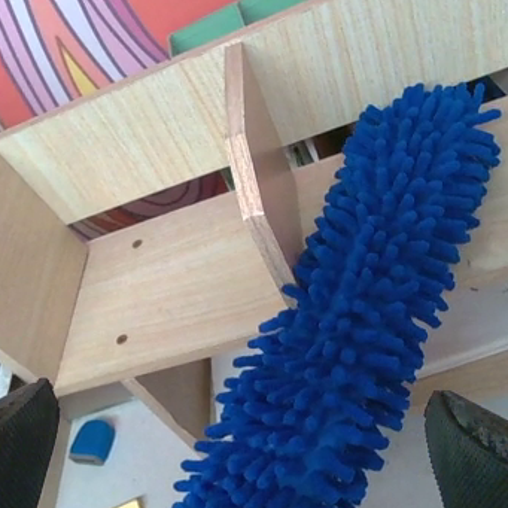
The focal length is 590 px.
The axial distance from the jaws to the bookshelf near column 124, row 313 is 0.197 m.
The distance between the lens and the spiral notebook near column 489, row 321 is 0.427 m.
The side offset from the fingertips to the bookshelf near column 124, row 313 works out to 0.088 m left.
